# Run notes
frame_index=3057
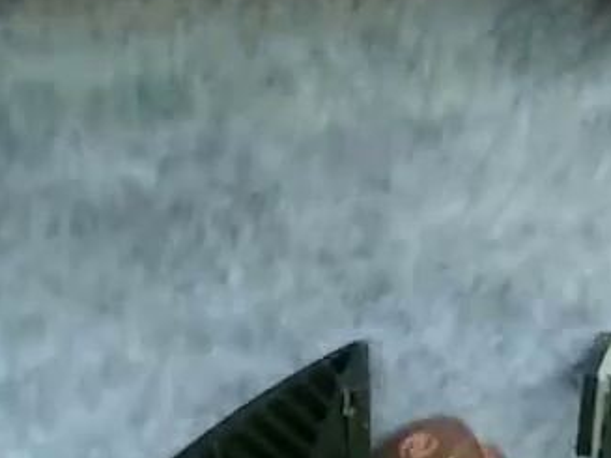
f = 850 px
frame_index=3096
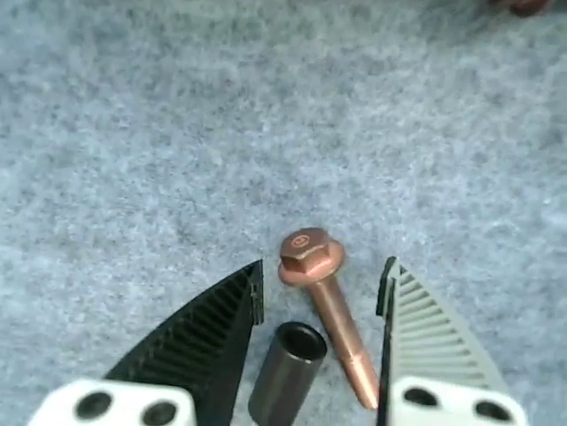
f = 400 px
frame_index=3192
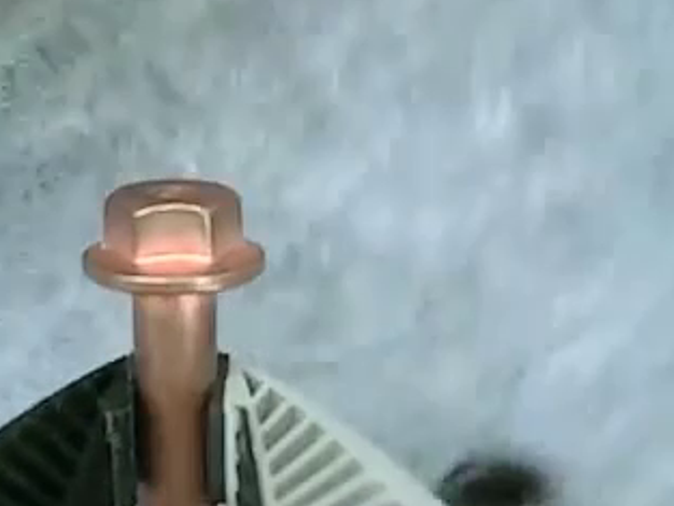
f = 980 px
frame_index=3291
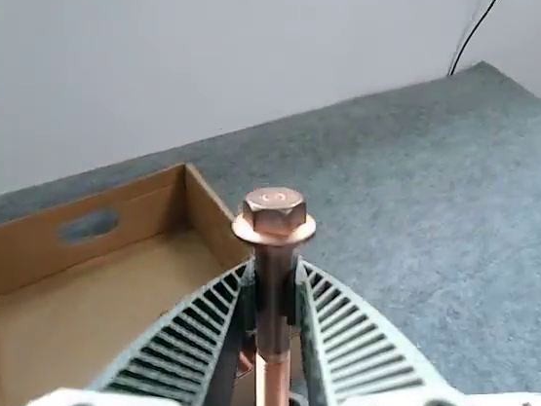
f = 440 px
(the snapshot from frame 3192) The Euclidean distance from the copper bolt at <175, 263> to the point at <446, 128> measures 46 millimeters.
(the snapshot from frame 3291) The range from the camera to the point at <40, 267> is 335 millimeters.
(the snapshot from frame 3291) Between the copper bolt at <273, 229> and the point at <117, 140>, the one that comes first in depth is the copper bolt at <273, 229>.
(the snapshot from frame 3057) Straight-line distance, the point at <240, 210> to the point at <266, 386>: 25 millimeters.
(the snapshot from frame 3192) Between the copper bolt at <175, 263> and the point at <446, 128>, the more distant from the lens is the point at <446, 128>.
